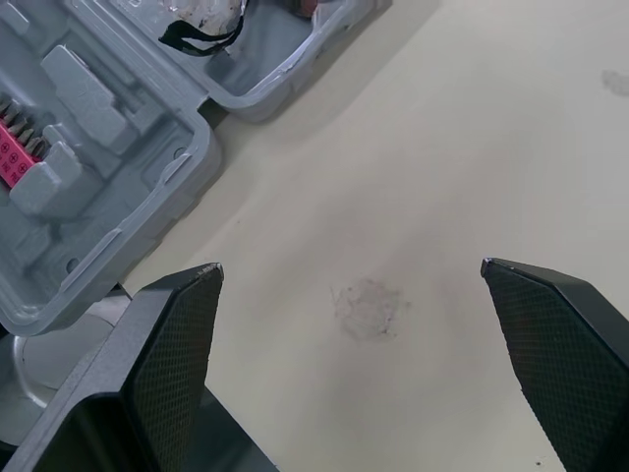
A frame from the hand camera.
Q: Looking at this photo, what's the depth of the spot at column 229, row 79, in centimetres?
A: 17.6 centimetres.
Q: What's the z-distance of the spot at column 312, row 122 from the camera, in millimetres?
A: 175 millimetres.
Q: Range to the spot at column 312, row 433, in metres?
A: 0.151 metres.
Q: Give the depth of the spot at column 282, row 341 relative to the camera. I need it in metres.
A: 0.160 metres.
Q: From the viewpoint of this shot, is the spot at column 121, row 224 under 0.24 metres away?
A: Yes.
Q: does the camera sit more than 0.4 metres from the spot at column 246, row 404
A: No.
